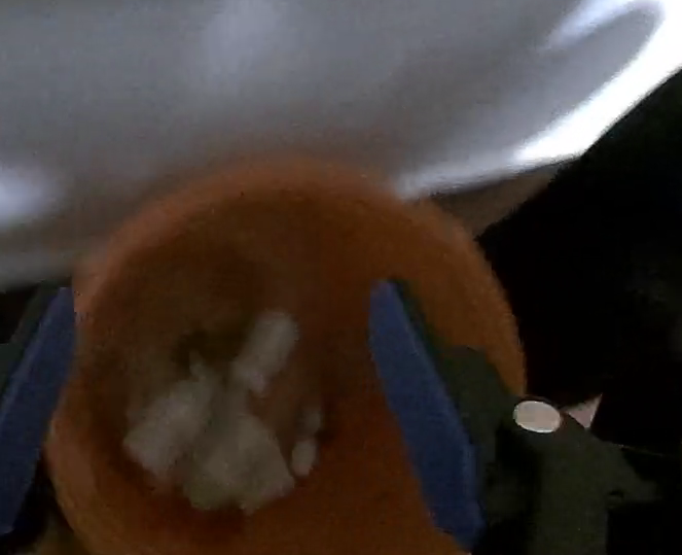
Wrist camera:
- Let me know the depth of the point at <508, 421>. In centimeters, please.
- 8.5 cm.
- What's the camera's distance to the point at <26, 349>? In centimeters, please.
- 9.0 cm.
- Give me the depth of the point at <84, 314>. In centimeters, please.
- 26.6 cm.
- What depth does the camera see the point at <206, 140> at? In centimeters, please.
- 29.1 cm.
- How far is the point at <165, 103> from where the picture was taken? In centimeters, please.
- 23.7 cm.
